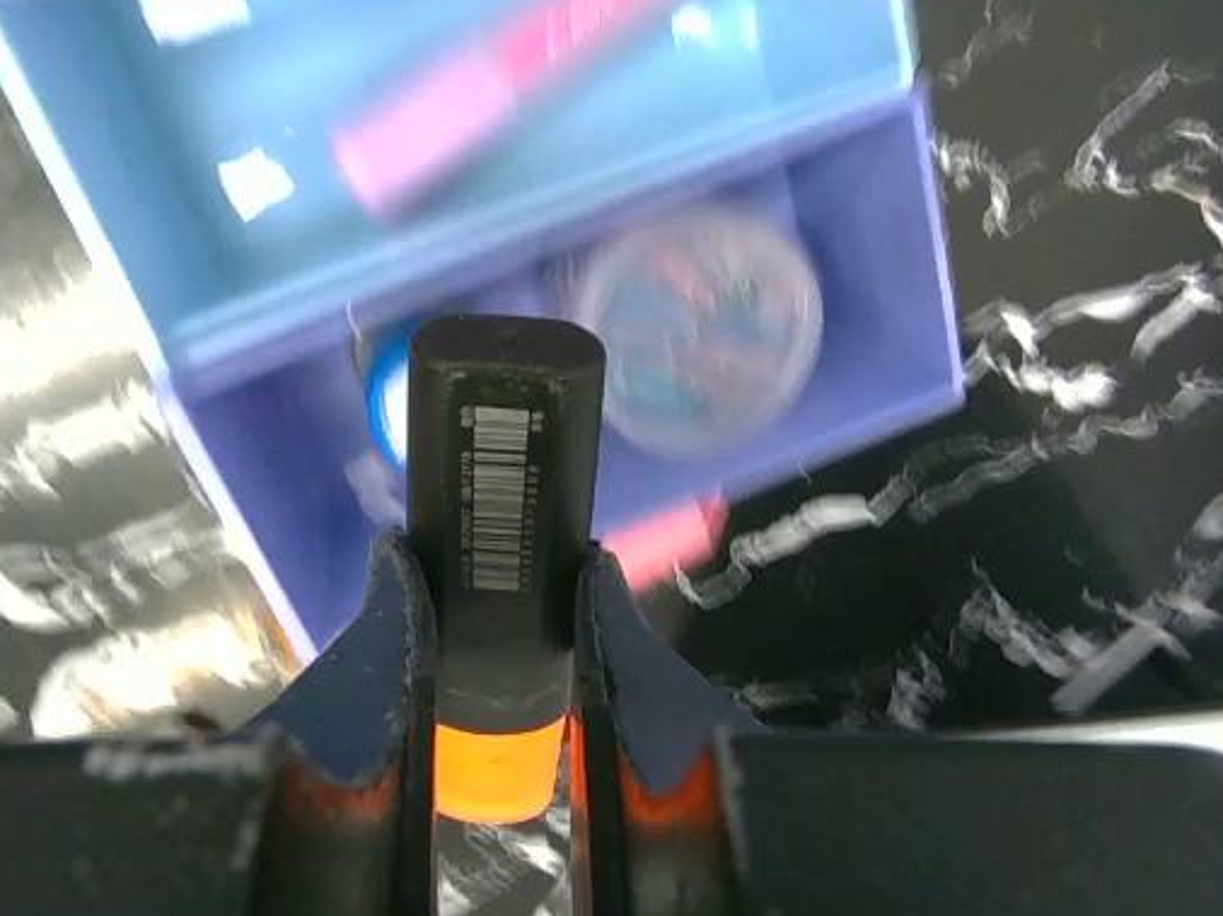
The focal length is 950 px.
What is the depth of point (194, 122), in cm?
23.7
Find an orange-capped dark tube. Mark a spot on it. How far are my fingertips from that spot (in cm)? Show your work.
Where the fingertips would meet: at (515, 568), depth ~ 14.9 cm
Orange-capped dark tube: at (503, 387), depth ~ 11.4 cm
Forward = object depth - fingertip depth = 11.4 - 14.9 = -3.5 cm
Right of the fingertips ~ -0.1 cm
Down from the fingertips ~ -2.6 cm
Distance = sqrt(forward**2 + right**2 + down**2) = sqrt((-3.5)**2 + (-0.1)**2 + (-2.6)**2) = 4.4 cm
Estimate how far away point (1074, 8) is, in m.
0.27
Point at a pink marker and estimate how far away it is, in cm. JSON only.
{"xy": [465, 97], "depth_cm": 22.9}
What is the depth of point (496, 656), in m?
0.14
